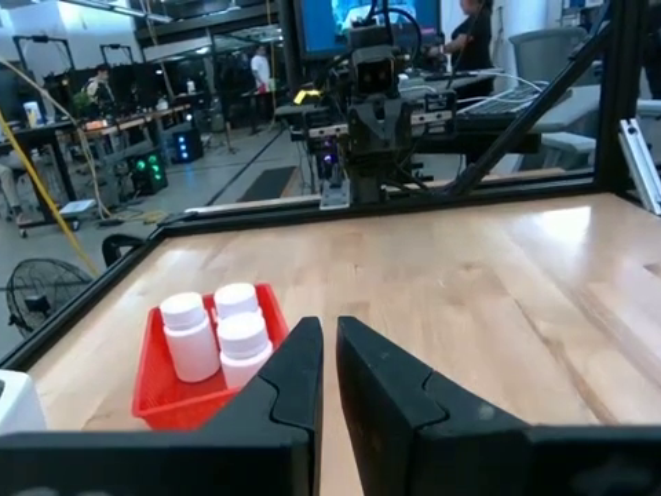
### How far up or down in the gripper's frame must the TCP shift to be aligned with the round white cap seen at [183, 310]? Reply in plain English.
For the arm to point straight at the round white cap seen at [183, 310], its up/down shift in the gripper frame is 112mm down.

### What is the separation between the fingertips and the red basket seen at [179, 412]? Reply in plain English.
The gap between the jaw tips and the red basket is about 199mm.

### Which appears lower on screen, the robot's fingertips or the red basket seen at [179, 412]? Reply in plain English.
In the image, the red basket seen at [179, 412] appears lower than the robot's fingertips.

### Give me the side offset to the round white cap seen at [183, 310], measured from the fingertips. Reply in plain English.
With respect to the gripper tips, the lateral displacement of the round white cap seen at [183, 310] is 92mm to the left.

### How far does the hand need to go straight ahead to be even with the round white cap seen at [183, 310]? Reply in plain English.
In the pointing direction, the distance still to close between the jaws and the round white cap seen at [183, 310] is 228mm.

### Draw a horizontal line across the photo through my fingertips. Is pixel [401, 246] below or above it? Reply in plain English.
Pixel [401, 246] appears above the fingertips in the photo.

